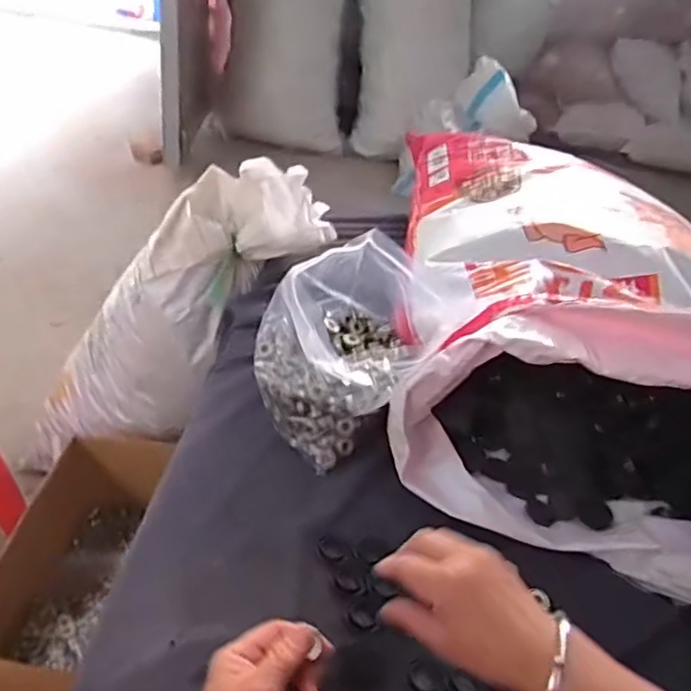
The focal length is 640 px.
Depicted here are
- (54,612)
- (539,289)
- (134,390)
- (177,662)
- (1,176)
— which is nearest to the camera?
(177,662)

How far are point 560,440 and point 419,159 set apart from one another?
0.71 metres

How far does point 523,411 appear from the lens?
2.566ft

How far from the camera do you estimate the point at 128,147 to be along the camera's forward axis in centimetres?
251.3

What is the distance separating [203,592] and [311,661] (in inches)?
5.60

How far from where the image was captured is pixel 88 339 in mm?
1100

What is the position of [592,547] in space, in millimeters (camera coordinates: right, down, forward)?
(251, 206, 649)

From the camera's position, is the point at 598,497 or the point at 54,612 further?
the point at 54,612

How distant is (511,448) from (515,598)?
13.55 inches

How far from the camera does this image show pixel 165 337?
908mm

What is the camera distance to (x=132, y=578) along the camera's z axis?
53.6 cm

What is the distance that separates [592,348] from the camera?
2.065 feet

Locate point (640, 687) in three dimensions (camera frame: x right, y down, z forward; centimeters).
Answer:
(18.7, 21.6, 40.5)

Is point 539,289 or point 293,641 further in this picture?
point 539,289

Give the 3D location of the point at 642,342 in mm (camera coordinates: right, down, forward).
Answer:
(288, -3, 621)

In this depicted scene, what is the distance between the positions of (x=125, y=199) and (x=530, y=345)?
1907 mm

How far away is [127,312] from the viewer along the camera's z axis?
989 mm

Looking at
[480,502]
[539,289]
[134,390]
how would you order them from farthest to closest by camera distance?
[134,390] → [539,289] → [480,502]

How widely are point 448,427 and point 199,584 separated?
329 millimetres

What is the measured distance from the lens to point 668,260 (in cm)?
83.8

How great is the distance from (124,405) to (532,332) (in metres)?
0.72

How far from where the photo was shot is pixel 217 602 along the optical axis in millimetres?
546

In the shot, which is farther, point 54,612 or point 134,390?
point 134,390
